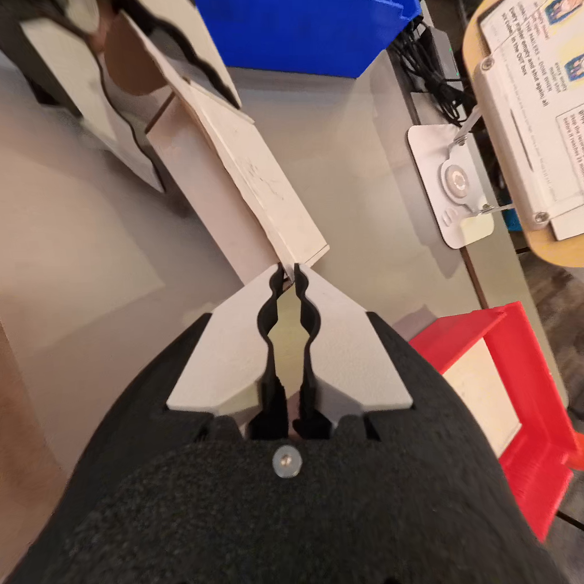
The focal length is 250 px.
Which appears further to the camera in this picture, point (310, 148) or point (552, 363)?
point (552, 363)

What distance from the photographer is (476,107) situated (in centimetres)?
34.1

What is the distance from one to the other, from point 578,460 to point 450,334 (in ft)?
5.004

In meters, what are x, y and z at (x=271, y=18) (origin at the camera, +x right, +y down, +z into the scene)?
(-0.021, -0.284, 0.256)

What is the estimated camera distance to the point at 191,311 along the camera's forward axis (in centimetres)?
24.5

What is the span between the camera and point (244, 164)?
17.6 cm

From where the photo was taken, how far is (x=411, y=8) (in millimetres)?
308

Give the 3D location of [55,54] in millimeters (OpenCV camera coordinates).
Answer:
(-133, -133, 138)

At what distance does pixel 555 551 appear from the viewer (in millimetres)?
1465

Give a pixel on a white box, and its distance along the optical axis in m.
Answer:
(475,395), 0.316 m

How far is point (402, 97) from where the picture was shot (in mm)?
432

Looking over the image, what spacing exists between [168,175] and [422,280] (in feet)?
1.224

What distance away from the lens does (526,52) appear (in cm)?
28.1

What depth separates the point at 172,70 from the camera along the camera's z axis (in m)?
0.148

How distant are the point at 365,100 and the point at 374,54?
54 millimetres

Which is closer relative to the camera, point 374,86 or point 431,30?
point 374,86

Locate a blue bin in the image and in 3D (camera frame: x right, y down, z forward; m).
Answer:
(299, 28), at (0.009, -0.295, 0.276)

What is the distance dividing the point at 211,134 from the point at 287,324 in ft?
0.641

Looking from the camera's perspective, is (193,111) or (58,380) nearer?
(193,111)

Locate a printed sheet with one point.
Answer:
(539, 108)
